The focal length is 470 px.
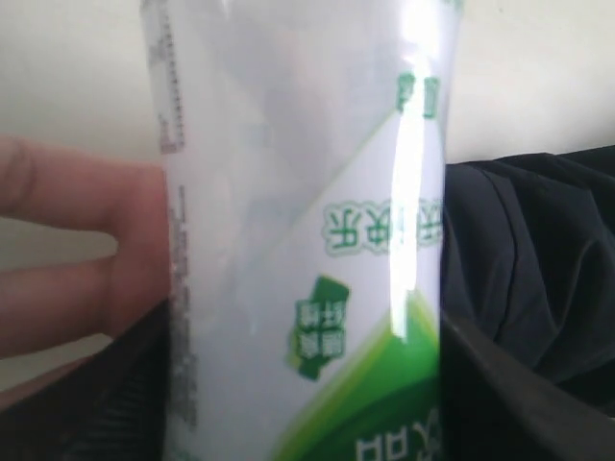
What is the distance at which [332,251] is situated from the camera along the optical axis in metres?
0.08

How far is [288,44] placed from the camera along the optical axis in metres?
0.07

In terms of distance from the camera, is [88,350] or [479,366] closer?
[479,366]

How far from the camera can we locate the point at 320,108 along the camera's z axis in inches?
2.95

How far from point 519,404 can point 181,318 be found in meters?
0.06

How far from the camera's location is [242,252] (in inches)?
3.04

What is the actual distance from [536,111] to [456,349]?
285 millimetres

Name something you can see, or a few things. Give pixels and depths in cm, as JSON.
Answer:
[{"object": "label", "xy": [317, 289], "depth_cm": 7.6}]

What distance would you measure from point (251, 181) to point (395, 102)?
0.03 m

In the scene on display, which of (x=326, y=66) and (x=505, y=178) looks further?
(x=505, y=178)

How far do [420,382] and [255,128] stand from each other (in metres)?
0.05

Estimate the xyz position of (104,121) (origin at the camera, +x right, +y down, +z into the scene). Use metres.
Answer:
(-0.079, -0.034, 0.186)

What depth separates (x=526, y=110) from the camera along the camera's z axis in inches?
12.76

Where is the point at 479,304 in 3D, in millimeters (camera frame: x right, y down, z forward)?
(65, 36, 178)

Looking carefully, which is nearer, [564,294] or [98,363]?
[98,363]

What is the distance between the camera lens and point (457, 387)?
0.09 meters

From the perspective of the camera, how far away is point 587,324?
0.19m

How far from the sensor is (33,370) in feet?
0.57
